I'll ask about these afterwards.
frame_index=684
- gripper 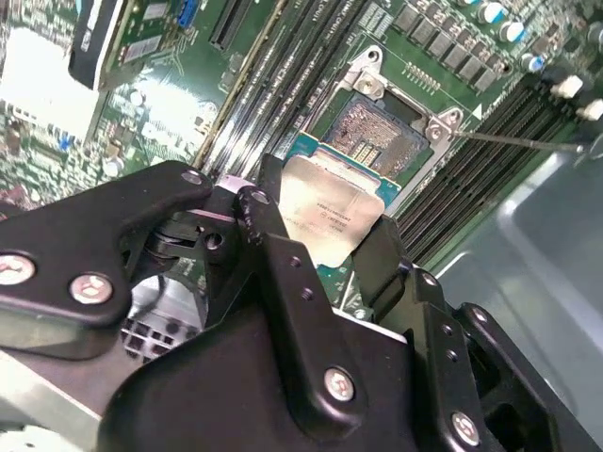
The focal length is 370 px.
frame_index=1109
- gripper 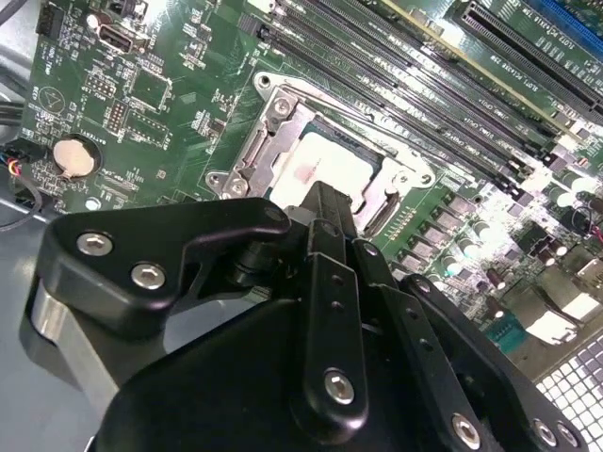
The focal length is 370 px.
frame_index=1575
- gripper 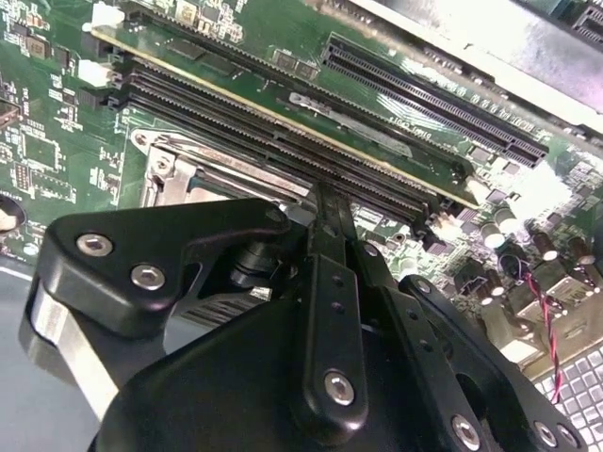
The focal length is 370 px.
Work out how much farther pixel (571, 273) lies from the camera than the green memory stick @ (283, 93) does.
38 mm
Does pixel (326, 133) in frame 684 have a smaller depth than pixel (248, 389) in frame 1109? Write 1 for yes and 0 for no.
0
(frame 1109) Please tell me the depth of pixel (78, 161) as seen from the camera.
187 mm
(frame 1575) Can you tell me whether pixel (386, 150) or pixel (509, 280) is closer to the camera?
Pixel (386, 150)
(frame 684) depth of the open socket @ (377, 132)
204 mm
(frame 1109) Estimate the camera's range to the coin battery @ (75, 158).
186 mm
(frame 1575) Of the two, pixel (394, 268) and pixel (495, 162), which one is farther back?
Pixel (394, 268)
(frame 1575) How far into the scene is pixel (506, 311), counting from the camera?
188 mm
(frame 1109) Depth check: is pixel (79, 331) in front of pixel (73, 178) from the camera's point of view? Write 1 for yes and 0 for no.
1
